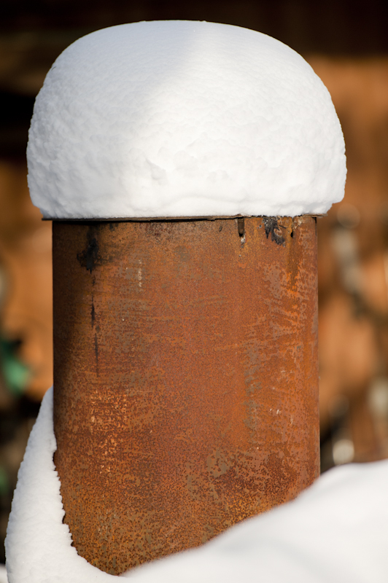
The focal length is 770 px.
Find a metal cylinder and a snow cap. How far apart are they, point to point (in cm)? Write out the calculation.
Metal cylinder: at (181, 377), depth ≈ 49.3 cm
Snow cap: at (182, 127), depth ≈ 47.0 cm
Gap across the image ≈ 15.4 cm
Depth gap = 49.3 - 47.0 = 2.3 cm
Distance = √(gap across the image² + depth gap²) = √(15.4² + 2.3²) = 15.6 cm
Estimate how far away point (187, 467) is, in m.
0.496
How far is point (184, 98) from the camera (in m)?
0.474
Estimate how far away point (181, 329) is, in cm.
49.1
